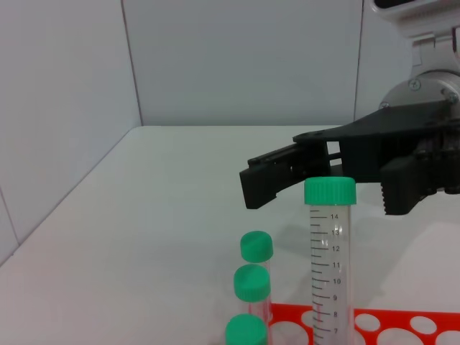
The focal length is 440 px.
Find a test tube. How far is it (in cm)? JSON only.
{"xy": [245, 330], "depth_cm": 21.6}
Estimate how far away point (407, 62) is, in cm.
70.3
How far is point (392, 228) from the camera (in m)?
0.48
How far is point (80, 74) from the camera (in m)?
0.59
